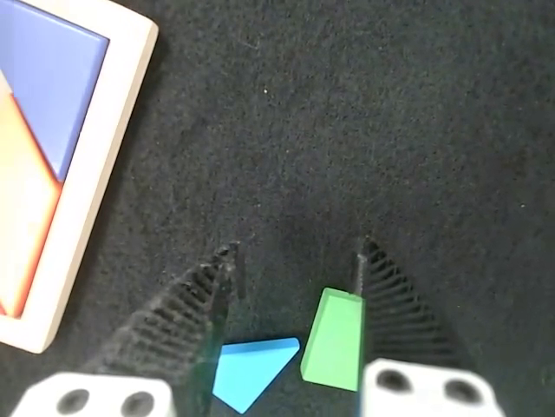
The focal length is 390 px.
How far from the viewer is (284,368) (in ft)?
0.497

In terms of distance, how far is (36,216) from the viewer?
0.434 feet

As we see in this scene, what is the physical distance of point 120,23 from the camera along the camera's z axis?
125mm

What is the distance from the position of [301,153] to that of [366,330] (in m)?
0.067

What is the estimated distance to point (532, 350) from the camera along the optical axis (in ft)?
0.505

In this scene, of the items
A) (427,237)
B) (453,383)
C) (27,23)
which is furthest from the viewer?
(427,237)

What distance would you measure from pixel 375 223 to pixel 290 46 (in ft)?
0.225

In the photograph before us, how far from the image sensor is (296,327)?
5.87 inches

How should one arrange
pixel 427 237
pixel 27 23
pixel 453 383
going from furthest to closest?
pixel 427 237
pixel 27 23
pixel 453 383

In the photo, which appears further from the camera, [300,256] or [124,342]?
[300,256]

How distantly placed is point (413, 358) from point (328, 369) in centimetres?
6.6

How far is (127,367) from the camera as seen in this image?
0.267ft

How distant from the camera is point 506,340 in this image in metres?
0.153

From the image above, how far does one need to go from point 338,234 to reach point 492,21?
3.52 inches

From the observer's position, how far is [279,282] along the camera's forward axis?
14.6 cm

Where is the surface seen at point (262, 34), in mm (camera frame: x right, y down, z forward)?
(-3, -56, 132)

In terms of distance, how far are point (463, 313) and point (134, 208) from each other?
12.8cm

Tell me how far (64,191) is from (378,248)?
0.104 meters

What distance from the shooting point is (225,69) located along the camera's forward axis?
0.134m

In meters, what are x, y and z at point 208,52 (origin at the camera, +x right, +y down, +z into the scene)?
(-0.021, -0.050, 0.133)

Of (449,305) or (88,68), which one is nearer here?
(88,68)

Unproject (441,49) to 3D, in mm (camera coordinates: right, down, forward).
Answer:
(58, -52, 135)

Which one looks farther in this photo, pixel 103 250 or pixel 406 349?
pixel 103 250
